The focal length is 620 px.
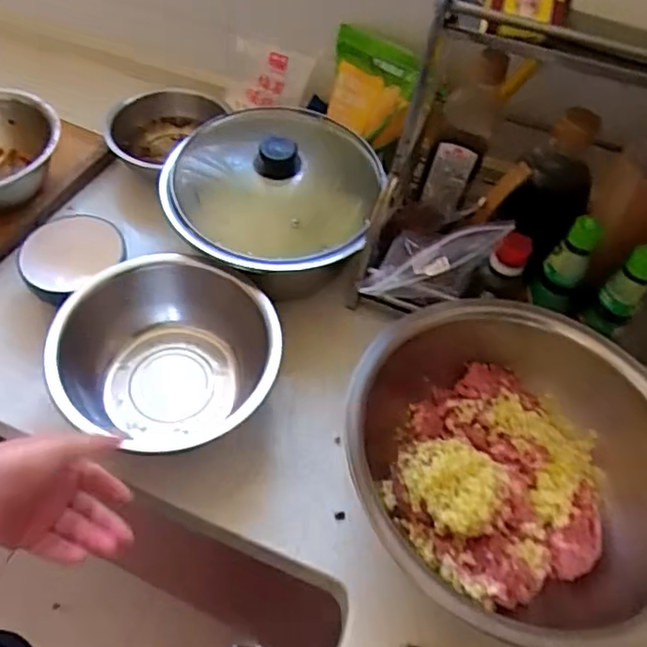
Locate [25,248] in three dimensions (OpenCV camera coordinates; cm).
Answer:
(-33.9, -8.5, 68.0)

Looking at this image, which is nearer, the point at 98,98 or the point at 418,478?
the point at 418,478

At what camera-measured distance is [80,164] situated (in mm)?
803

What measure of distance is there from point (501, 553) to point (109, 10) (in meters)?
0.885

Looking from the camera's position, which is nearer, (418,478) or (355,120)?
(418,478)

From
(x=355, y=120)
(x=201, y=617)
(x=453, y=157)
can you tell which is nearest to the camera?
(x=453, y=157)

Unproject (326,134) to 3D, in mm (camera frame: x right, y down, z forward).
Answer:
(3, -229, 739)

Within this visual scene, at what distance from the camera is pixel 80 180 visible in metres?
0.802

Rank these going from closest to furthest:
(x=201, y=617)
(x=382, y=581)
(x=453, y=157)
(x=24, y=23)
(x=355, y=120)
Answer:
(x=382, y=581) → (x=453, y=157) → (x=355, y=120) → (x=24, y=23) → (x=201, y=617)

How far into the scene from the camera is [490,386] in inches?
25.63

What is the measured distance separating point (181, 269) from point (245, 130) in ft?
0.727

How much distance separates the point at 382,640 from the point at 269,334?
0.920 feet

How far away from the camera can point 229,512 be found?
590 millimetres

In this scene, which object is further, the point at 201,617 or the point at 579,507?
the point at 201,617

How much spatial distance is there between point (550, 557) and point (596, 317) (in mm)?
251

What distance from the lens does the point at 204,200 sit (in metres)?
0.751

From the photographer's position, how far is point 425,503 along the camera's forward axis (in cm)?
56.0

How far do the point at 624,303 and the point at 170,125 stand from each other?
2.044 ft

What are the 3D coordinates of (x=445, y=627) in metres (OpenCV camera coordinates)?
(0.099, 0.250, 0.546)

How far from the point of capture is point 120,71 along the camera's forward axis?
3.040ft

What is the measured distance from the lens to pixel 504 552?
1.835 ft

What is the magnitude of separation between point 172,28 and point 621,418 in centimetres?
79.6

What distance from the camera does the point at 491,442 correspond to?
2.007 ft
